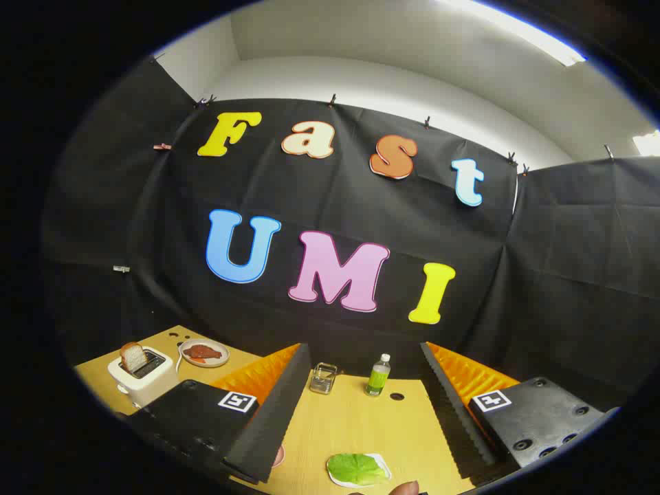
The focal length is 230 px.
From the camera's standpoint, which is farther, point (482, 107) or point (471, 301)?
point (482, 107)

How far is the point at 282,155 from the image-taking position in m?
0.878

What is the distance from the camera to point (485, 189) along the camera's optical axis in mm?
837

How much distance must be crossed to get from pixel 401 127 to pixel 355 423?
1.322 metres

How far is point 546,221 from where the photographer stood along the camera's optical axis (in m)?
0.628

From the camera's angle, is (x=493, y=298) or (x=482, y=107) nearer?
(x=493, y=298)

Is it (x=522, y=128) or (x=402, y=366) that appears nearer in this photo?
(x=402, y=366)

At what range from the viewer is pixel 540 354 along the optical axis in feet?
1.548

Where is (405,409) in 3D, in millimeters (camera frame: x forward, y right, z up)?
(520, 218, -608)

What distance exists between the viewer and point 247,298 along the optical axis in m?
0.852

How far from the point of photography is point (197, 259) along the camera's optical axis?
0.871 meters

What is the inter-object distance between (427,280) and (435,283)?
1.46 inches

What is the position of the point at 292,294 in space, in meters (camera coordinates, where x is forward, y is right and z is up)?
(0.842, -0.148, -0.204)

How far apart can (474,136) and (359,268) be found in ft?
3.337

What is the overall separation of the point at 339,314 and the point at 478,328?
62.7 cm

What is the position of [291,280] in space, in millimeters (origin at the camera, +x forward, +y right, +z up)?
(846, -148, -143)

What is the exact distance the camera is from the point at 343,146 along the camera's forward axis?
86.6 cm

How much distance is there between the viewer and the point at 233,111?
914 mm

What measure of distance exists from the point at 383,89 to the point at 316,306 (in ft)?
4.354

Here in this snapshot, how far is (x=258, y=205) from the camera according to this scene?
0.868 meters

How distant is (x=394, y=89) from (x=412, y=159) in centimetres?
61.6
